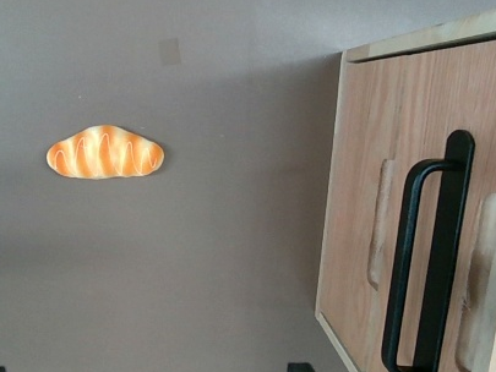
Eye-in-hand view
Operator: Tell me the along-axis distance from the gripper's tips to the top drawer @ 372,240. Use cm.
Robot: Counting only the direction the gripper points, the top drawer @ 372,240 is ahead of the jaw tips by 29.1 cm.
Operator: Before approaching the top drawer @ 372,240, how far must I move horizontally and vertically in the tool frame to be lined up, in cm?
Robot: To center the top drawer @ 372,240 on the tool axis, the gripper moves 20.0 cm to the right and 3.7 cm down.
